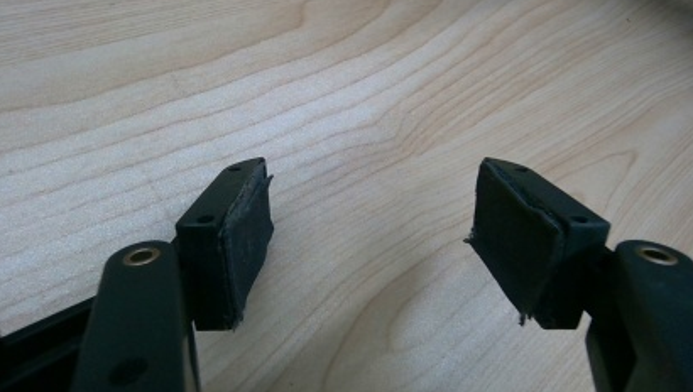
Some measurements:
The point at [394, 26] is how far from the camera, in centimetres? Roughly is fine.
17
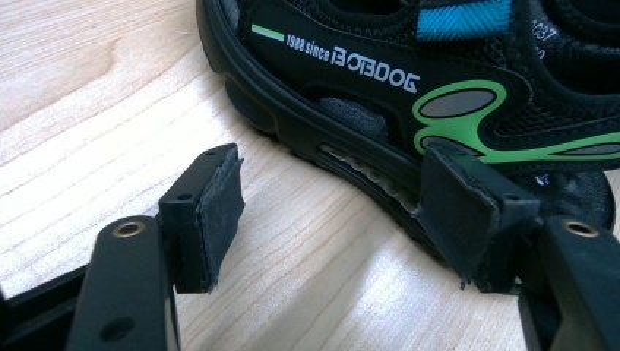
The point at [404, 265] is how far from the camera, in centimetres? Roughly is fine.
12
